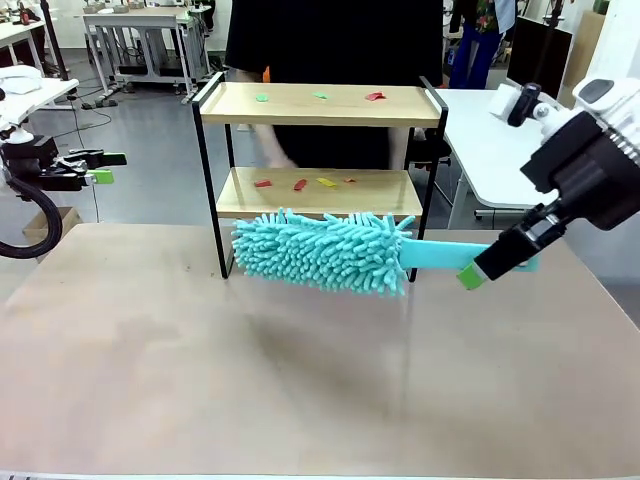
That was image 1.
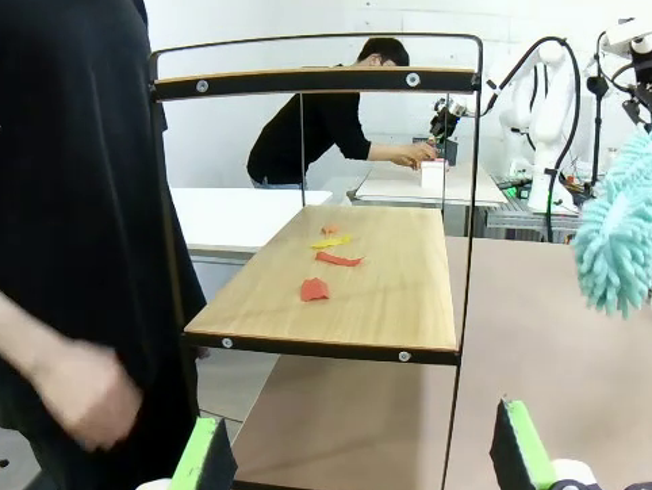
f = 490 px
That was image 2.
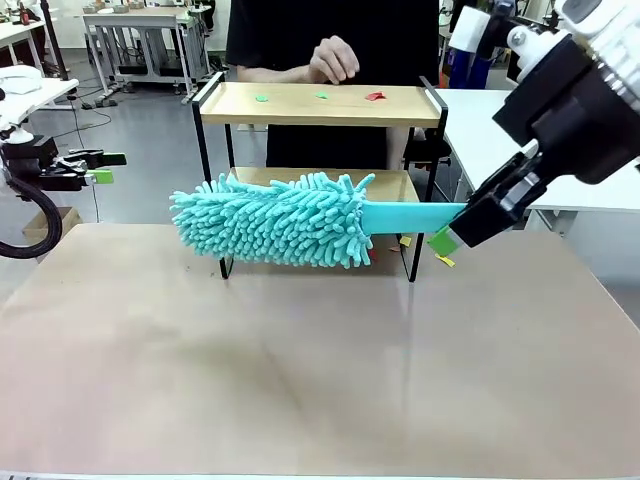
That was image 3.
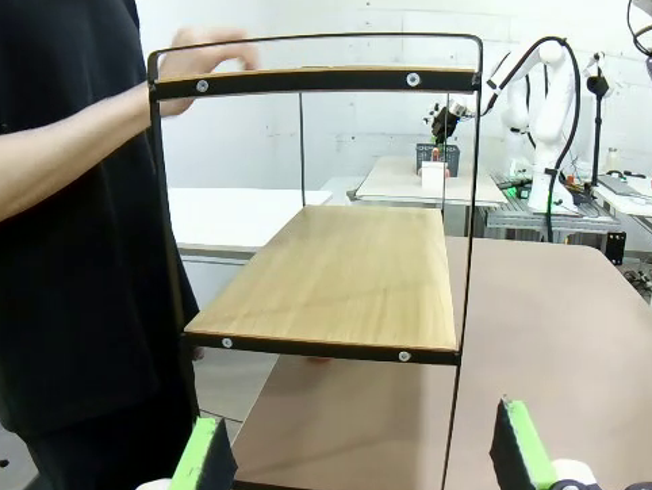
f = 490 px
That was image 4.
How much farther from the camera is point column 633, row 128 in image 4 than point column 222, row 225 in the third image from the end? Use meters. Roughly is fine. 1.8
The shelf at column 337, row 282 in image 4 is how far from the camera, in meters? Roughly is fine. 0.4
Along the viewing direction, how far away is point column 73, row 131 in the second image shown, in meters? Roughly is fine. 0.4
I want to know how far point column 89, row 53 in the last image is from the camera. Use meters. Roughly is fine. 0.5
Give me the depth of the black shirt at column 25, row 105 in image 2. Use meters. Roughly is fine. 0.4
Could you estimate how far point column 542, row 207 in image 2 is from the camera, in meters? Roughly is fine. 1.9
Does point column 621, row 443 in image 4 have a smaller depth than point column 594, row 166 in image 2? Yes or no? yes
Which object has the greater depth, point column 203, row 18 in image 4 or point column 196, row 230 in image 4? point column 203, row 18 in image 4
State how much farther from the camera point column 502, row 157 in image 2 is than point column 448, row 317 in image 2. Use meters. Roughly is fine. 2.7
